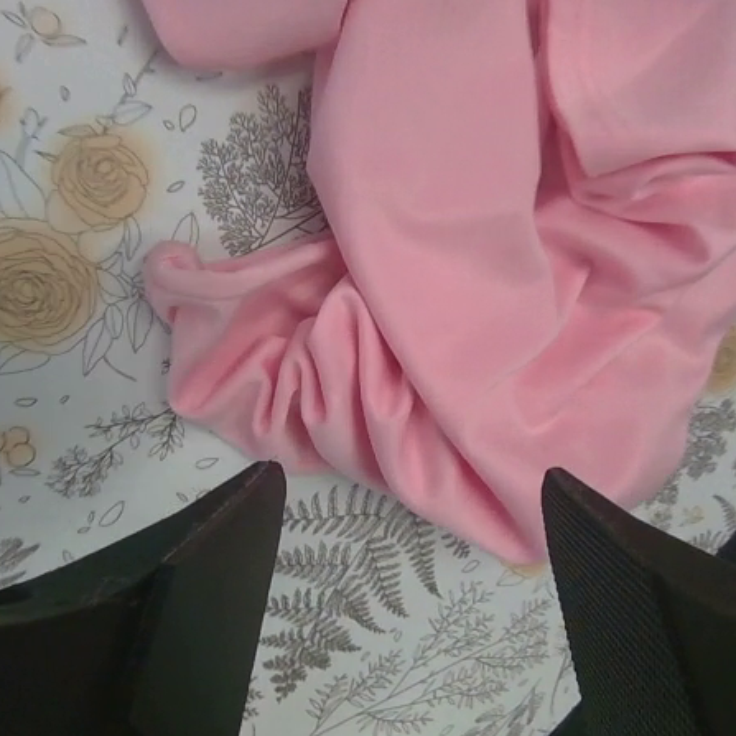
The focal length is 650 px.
How far to the left or right of where the gripper is pointing is the pink cloth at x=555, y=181?
[A] 0.06 m right
[B] 0.06 m left
-> A
Would a 0.33 m advance of the TCP along its approach vector fall short of the pink cloth?
[A] Yes
[B] No
-> B
